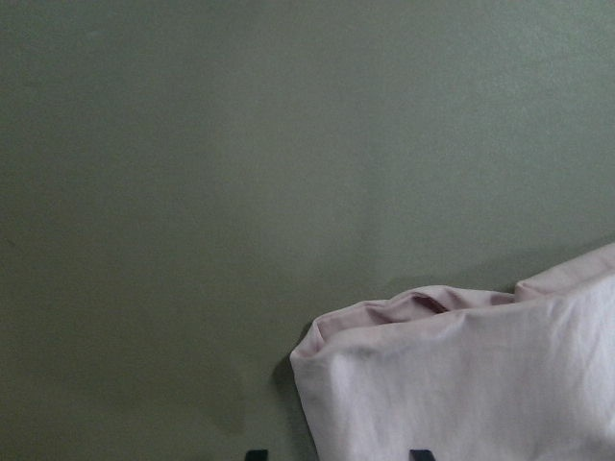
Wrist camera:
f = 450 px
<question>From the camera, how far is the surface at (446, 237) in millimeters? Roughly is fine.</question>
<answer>Approximately 196 mm.</answer>
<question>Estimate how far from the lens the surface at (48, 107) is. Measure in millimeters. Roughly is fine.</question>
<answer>Depth: 184 mm.</answer>
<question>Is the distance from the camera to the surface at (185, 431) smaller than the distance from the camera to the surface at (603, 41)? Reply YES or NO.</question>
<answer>YES</answer>
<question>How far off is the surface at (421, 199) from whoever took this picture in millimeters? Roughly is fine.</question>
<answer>Around 197 mm.</answer>
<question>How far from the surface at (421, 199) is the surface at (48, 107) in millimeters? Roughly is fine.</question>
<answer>Roughly 162 mm in a straight line.</answer>
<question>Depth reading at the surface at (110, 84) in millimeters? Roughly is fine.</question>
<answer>The camera is 187 mm from the surface at (110, 84).</answer>
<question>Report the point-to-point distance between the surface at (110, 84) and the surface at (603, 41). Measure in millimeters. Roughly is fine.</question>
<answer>About 230 mm, straight-line.</answer>
